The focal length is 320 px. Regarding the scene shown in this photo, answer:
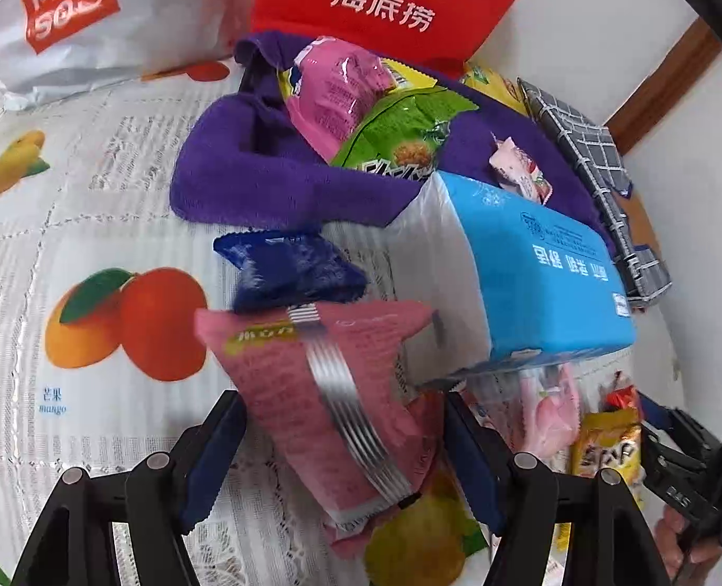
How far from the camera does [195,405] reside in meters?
0.11

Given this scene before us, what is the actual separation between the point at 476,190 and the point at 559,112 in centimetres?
41.7

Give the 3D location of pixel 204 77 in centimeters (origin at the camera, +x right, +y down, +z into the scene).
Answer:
(-13.0, -19.0, 20.8)

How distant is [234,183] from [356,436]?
0.381 feet

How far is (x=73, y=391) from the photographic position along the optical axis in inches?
3.47

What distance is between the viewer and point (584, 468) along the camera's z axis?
0.15 m

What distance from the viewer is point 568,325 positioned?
0.398 ft

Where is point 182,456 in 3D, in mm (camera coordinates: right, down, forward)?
(-47, 43, 68)

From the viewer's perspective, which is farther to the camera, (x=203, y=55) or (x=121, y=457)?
(x=203, y=55)

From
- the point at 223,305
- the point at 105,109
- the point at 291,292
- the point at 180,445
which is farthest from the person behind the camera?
the point at 105,109

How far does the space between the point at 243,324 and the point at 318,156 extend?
13.4 centimetres

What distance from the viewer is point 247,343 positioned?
92 mm

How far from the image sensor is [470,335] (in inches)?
4.45

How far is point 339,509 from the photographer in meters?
0.09

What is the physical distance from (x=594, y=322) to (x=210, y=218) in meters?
0.20

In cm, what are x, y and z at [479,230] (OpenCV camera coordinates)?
(4.8, -2.5, 12.2)

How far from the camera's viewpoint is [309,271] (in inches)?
4.55

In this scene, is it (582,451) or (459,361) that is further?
(582,451)

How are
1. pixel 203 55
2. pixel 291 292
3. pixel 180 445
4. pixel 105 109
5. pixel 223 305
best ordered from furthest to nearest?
1. pixel 203 55
2. pixel 105 109
3. pixel 223 305
4. pixel 291 292
5. pixel 180 445

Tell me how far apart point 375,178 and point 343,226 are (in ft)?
0.11

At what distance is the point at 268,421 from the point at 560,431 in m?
0.14

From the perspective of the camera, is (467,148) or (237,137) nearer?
(237,137)

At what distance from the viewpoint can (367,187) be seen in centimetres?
14.8
